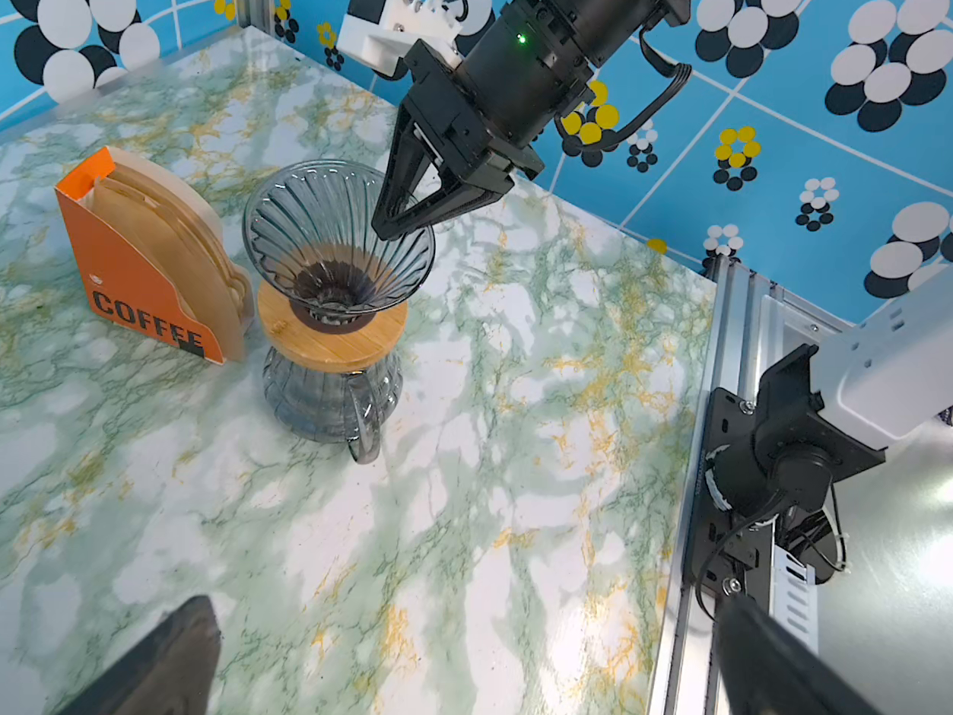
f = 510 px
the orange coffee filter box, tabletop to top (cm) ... 11.0
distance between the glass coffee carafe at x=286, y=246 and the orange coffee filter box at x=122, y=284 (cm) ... 15.4
